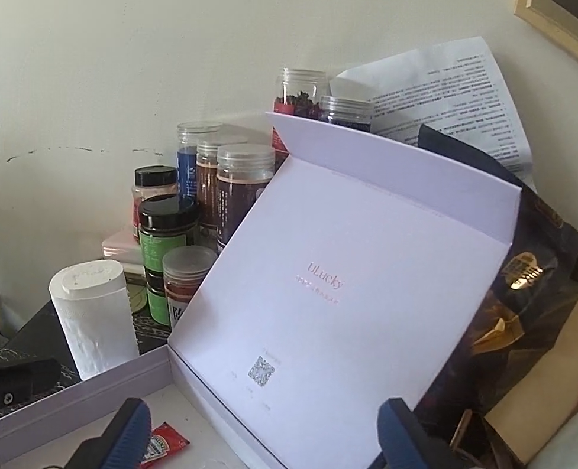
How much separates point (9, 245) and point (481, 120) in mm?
880

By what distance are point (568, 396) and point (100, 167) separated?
0.69m

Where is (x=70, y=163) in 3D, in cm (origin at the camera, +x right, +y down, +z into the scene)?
(-36.2, -13.7, 53.1)

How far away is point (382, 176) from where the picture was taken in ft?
0.92

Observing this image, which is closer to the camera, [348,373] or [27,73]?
[348,373]

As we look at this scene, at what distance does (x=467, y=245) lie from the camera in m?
0.24

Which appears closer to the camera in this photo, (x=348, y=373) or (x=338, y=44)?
(x=348, y=373)

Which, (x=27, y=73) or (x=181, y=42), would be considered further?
(x=27, y=73)

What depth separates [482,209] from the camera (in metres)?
0.22

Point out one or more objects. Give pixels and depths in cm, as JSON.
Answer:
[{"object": "ketchup packet", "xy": [164, 446], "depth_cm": 27.5}]

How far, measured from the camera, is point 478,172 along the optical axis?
0.20 metres

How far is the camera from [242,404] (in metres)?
0.27

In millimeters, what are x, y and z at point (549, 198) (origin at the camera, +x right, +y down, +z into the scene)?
(358, -68, 408)

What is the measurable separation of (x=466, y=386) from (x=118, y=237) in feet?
1.65

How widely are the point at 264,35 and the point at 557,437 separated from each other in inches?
21.72

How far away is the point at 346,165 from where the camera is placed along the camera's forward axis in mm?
305

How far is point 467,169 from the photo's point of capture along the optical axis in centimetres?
20.3

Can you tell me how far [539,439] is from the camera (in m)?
0.24
